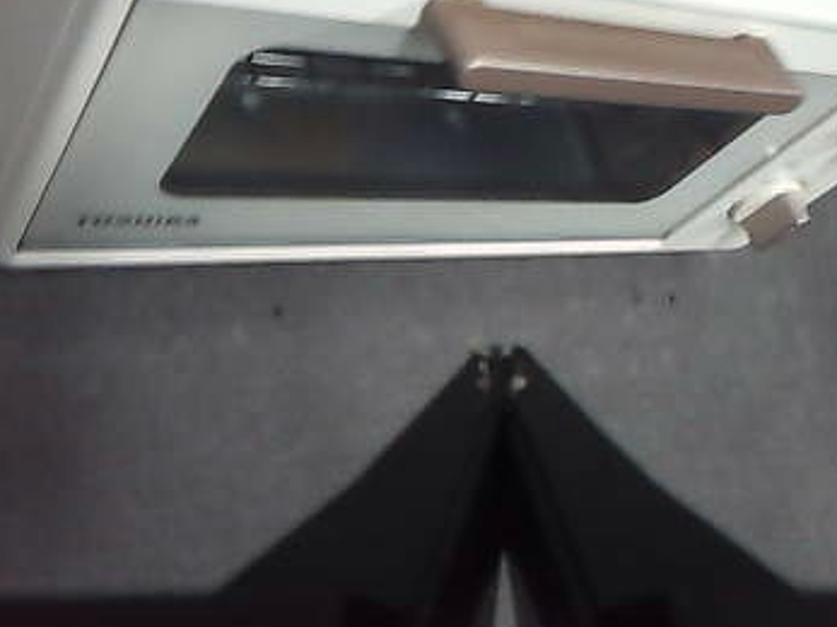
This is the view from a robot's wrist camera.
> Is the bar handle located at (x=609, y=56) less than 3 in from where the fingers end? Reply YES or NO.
NO
